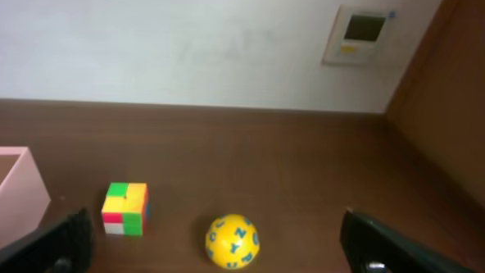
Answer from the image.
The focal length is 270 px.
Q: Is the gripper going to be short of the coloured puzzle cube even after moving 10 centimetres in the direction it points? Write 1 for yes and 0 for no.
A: 1
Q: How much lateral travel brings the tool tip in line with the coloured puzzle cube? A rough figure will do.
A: left by 12 centimetres
